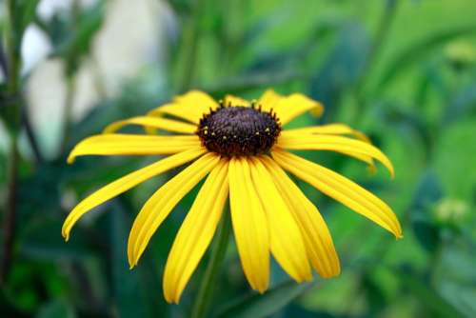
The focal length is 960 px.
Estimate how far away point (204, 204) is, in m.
0.200
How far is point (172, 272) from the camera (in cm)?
18.9
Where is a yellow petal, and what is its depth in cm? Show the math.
Location: (127, 186)
Opposite edges: (62, 229), (201, 148)
Apparent size = sqrt((201 - 62)**2 + (229 - 148)**2) = 161 px
Actual size ~ 3.5 cm
Distance = focal length * actual size / apparent size = 960 * 3.5 / 161 = 20.9 cm
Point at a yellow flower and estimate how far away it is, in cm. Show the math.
Location: (243, 176)
Opposite edges: (69, 159), (391, 210)
Apparent size = sqrt((391 - 69)**2 + (210 - 159)**2) = 326 px
Actual size ~ 7.0 cm
Distance = focal length * actual size / apparent size = 960 * 7.0 / 326 = 20.6 cm
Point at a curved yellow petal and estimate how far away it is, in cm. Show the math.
Location: (195, 231)
Opposite edges: (167, 300), (226, 159)
Apparent size = sqrt((226 - 167)**2 + (300 - 159)**2) = 153 px
Actual size ~ 3.1 cm
Distance = focal length * actual size / apparent size = 960 * 3.1 / 153 = 19.5 cm
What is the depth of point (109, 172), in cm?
27.5
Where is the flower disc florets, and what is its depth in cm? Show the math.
Location: (239, 130)
Opposite edges: (197, 131), (280, 129)
Apparent size = sqrt((280 - 197)**2 + (131 - 129)**2) = 83 px
Actual size ~ 1.9 cm
Distance = focal length * actual size / apparent size = 960 * 1.9 / 83 = 22.0 cm
